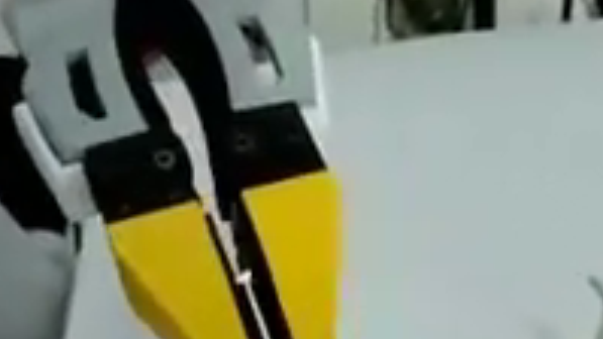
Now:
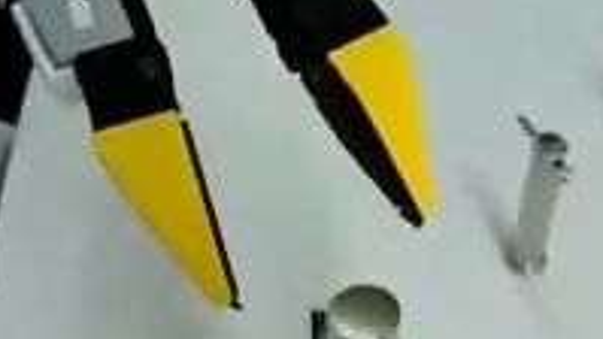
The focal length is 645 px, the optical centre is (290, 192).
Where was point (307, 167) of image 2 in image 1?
[372, 310]
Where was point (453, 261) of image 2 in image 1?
out of view
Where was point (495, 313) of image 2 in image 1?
out of view
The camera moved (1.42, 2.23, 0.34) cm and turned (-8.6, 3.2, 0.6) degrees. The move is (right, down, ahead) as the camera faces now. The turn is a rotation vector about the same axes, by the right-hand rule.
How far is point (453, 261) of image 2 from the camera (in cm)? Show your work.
Same point in image 1: out of view, so can't triangulate
Estimated depth ≈ 25.9 cm
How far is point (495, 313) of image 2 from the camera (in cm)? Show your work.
Same point in image 1: out of view, so can't triangulate
Estimated depth ≈ 23.7 cm
